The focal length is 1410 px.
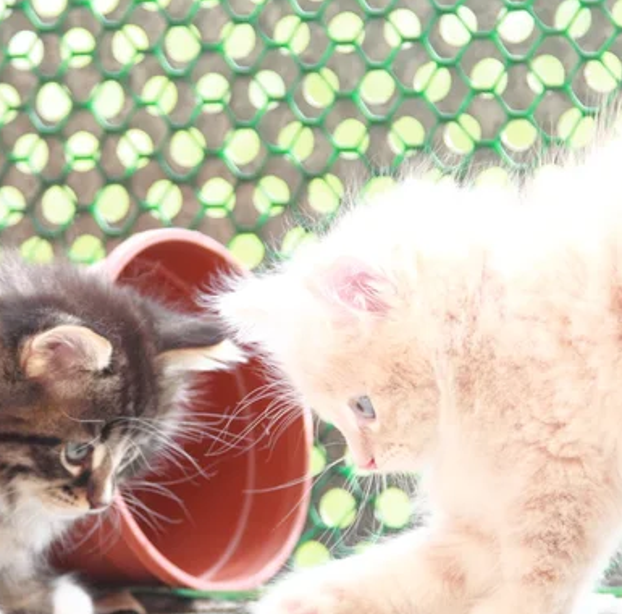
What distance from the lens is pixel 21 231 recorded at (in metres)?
2.96

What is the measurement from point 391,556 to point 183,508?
2.98 ft

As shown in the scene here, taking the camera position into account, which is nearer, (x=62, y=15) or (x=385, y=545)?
(x=385, y=545)

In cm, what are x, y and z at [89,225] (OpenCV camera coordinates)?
(-47, -17, 296)

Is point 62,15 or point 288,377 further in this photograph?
point 62,15

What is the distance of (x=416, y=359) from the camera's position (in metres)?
1.93

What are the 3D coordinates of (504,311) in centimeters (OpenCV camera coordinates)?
(26, 1, 188)

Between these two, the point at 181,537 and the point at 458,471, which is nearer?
the point at 458,471

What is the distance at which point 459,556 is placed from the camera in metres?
1.97

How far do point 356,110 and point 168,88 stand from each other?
40cm

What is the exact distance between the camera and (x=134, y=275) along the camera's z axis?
9.35 ft

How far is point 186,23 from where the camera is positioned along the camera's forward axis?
2940 mm

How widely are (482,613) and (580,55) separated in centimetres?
135

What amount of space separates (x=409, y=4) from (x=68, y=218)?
842mm

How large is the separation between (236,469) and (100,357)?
0.76 metres

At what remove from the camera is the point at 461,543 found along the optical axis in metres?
1.98

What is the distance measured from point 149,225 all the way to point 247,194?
22 centimetres

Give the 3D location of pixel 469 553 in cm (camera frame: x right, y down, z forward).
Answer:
(22, 34, 196)

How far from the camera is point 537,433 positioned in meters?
1.82

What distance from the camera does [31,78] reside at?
2.95 metres

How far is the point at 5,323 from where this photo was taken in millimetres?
2115
